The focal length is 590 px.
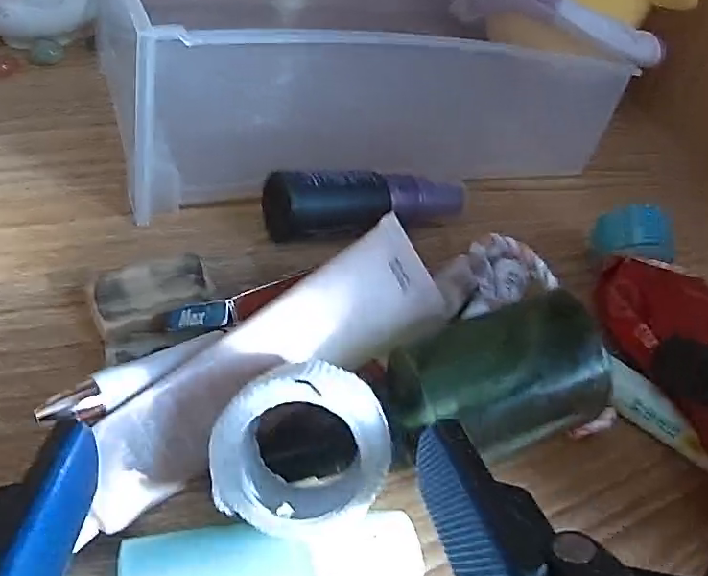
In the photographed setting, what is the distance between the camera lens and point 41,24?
0.891 ft

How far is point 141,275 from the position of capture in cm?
17.8

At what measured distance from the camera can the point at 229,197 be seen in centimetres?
22.7

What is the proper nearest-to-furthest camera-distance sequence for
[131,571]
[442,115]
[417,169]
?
[131,571], [442,115], [417,169]

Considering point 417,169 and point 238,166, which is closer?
point 238,166

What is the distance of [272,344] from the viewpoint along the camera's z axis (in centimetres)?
14.4

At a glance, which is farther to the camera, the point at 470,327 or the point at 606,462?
the point at 606,462

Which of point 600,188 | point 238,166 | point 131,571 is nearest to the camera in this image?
point 131,571

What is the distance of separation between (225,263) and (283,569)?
0.12 m

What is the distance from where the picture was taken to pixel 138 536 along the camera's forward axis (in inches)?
5.11

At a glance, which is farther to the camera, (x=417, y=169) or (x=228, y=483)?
(x=417, y=169)

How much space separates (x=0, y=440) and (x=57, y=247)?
80mm

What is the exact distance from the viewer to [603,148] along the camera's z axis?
36.8 centimetres

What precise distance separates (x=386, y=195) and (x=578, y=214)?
12.8 cm

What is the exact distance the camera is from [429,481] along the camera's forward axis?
0.11 metres

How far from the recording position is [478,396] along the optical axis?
141mm

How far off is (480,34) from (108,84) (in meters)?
0.25

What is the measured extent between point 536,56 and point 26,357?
0.766 ft

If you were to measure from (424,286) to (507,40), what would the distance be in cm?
26.0

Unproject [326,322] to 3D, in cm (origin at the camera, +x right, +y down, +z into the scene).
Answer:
(-0.7, 0.9, 15.4)

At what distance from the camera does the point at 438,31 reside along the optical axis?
39.1cm

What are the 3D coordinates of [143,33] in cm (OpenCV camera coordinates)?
(-6.2, -7.8, 15.8)

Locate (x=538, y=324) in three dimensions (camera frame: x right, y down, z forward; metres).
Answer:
(0.049, 0.009, 0.151)
